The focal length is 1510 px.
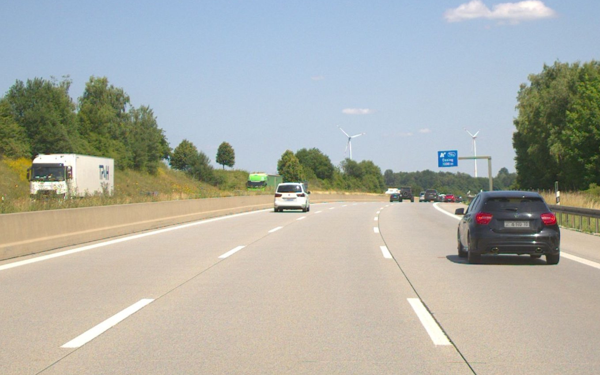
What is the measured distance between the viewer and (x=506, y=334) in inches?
607

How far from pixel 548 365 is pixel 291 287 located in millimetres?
9772

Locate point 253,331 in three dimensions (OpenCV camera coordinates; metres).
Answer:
(-0.48, 1.48, 15.58)

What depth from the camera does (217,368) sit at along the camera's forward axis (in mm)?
12562

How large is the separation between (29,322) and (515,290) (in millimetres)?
7984

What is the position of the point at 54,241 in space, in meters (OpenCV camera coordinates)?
(-5.50, 1.20, 34.04)

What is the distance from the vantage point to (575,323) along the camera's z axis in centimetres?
1663

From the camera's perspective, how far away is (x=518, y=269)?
26.9m

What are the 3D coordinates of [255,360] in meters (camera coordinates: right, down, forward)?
(-0.38, 1.48, 13.03)

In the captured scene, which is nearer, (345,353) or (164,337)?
(345,353)

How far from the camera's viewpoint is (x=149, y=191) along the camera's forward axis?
178 ft

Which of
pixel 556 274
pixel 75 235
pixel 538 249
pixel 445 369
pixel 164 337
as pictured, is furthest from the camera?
pixel 75 235

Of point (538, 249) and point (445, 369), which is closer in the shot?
point (445, 369)

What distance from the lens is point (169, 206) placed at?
5401cm

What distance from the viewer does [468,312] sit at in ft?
59.2

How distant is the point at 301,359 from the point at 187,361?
999mm

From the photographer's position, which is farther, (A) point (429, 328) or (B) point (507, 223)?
(B) point (507, 223)

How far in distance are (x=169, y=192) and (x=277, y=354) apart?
4372cm

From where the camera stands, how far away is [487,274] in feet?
83.5

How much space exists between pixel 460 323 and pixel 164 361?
15.4 ft

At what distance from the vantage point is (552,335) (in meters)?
15.3

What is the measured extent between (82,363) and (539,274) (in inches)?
550

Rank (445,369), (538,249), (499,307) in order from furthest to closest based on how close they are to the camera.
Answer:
(538,249) → (499,307) → (445,369)
